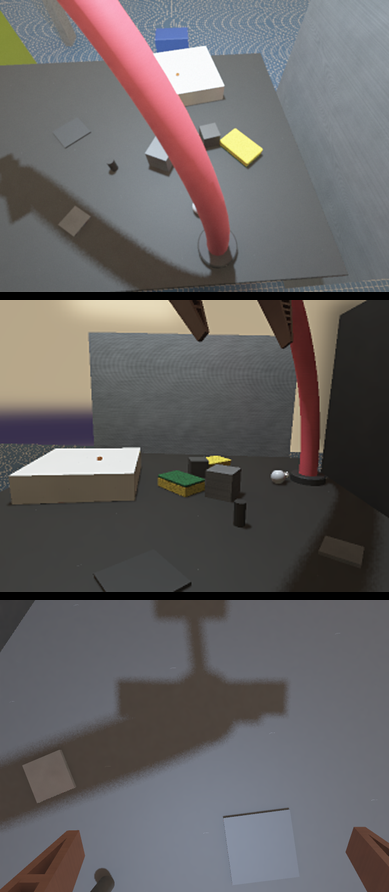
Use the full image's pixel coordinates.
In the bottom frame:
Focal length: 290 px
1. what's the side-to-side gap from the fingers to the tile at (261, 846)
Use cm. Reply in plain English.
Best guess: 8 cm to the right.
2. 8 cm forward along the gripper axis — would that still leave it short of the tile at (261, 846)? Write 1 for yes and 0 for no.
1
3. Is the tile at (261, 846) higher or lower than the gripper's aim point in the wrist camera, and by what distance? Use cm. Reply in plain English.
You need 21 cm down.
